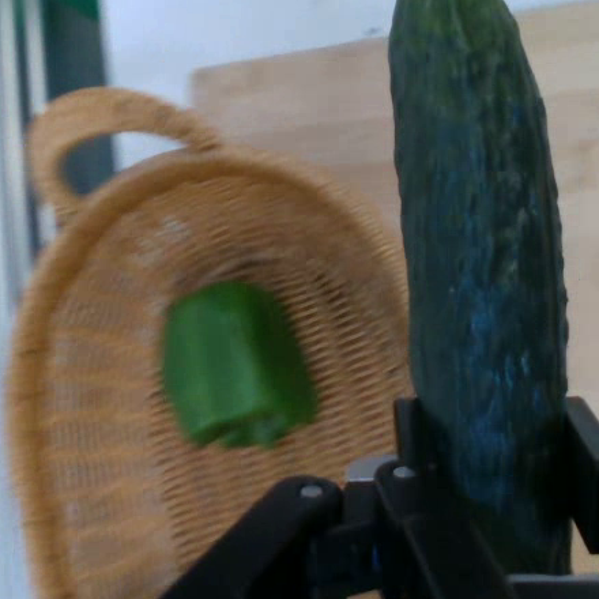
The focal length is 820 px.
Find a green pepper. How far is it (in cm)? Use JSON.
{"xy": [234, 362], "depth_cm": 39.5}
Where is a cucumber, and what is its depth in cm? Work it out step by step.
Location: (482, 249)
Edge pixels: (408, 281), (563, 268)
Span in the image = √((563 − 408)² + (281 − 268)²) = 156 px
Real span ≈ 3.0 cm
Depth = focal length × real span ÷ span in the image = 820 × 3.0 ÷ 156 = 15.8 cm
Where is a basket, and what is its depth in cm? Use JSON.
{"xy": [82, 424], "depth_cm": 48.8}
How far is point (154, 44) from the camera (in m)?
0.531
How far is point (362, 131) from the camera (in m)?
0.449
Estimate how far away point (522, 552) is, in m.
0.155
